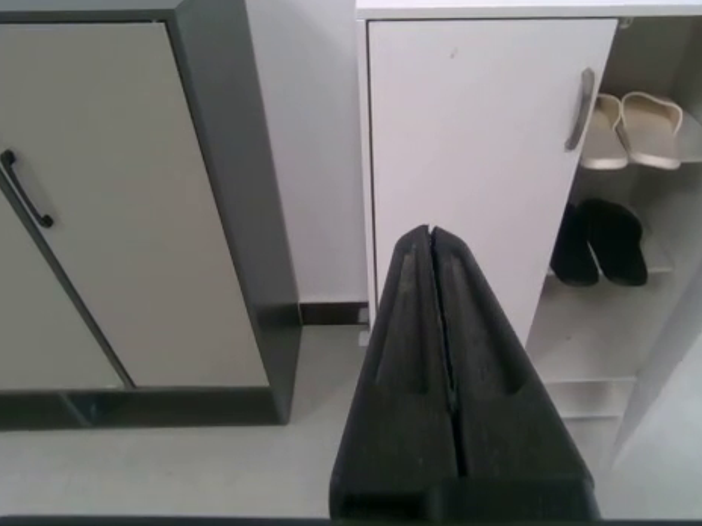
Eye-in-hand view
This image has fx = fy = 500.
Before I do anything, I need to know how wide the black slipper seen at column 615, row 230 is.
Approx. 3.3 in.

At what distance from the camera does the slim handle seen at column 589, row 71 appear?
Approx. 19.7 in.

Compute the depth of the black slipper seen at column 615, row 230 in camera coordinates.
Approx. 32.1 in.

